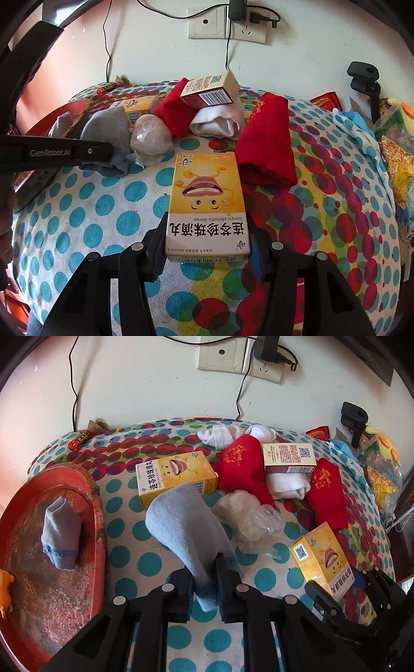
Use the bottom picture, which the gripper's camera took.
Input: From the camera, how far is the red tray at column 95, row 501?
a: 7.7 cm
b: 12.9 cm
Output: b
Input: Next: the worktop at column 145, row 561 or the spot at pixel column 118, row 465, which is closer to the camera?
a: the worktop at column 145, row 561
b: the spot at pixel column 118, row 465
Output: a
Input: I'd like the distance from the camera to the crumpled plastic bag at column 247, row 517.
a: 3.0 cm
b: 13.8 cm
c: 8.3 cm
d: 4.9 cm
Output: b
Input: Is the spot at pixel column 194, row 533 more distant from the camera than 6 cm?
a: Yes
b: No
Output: a
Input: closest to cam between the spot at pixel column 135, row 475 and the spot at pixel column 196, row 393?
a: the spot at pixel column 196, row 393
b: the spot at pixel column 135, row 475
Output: b
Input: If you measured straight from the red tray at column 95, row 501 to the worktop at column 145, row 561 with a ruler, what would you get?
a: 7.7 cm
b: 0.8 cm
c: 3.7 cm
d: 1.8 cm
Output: a
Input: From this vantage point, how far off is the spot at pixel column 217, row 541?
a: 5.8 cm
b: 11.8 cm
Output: b
